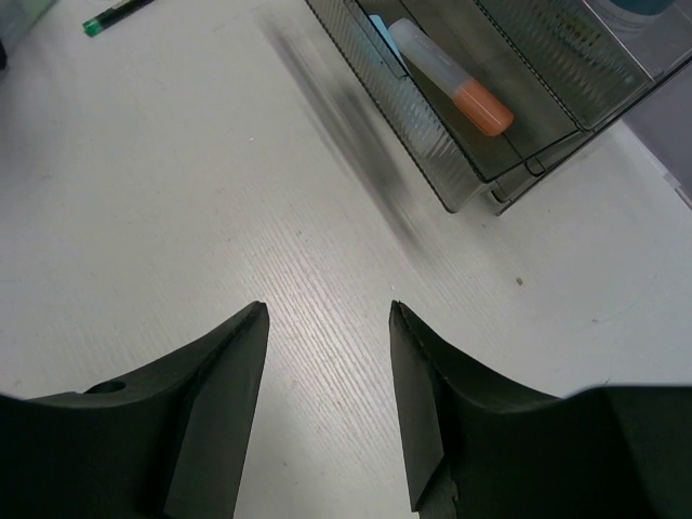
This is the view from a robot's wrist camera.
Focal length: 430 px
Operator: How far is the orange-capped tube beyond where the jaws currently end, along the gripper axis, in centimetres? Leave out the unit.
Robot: 21.2
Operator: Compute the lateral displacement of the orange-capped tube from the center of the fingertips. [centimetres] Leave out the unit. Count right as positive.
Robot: 9.8
